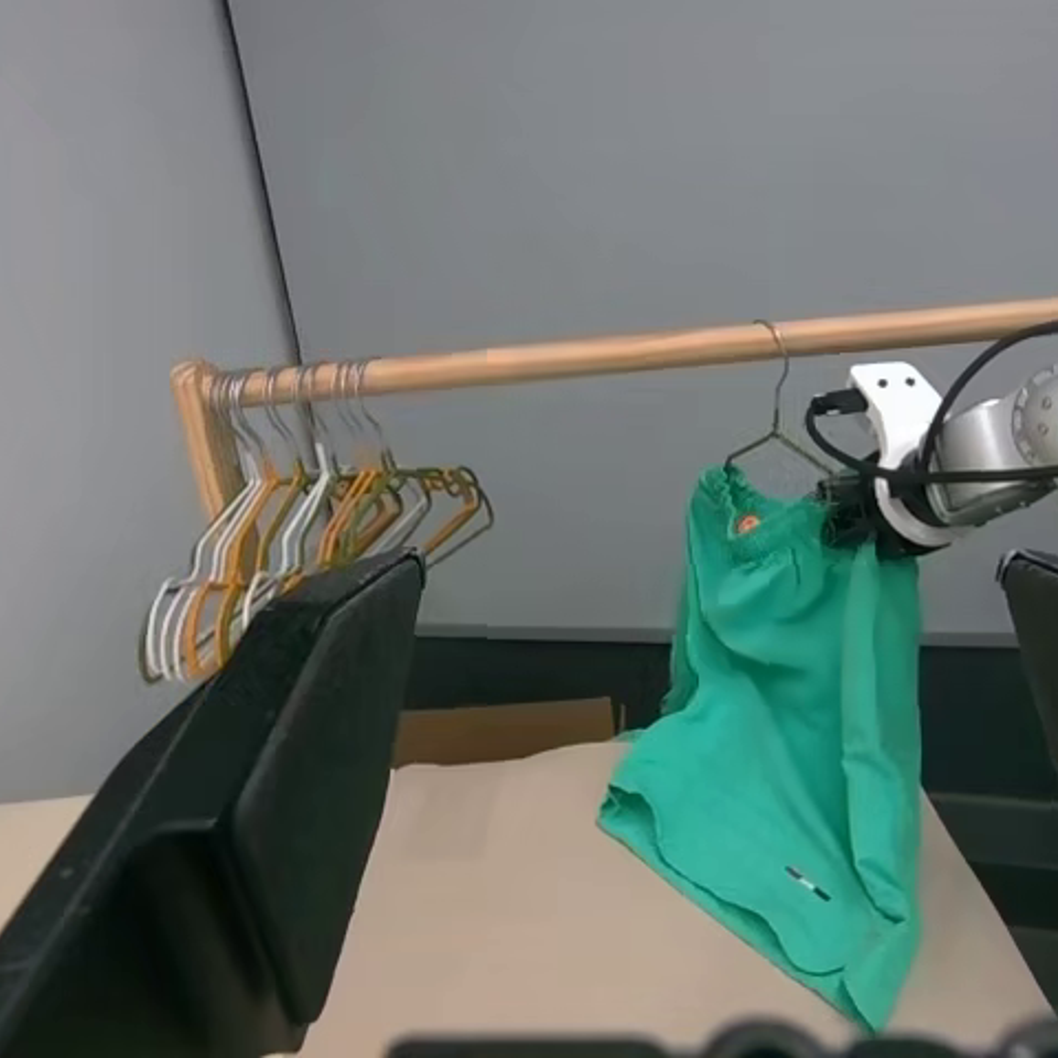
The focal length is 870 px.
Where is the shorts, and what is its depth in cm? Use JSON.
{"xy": [790, 728], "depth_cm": 59.2}
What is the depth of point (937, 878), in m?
0.508
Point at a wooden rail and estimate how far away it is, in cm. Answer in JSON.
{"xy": [715, 349], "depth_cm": 60.0}
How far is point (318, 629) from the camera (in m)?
0.076
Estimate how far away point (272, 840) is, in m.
0.065
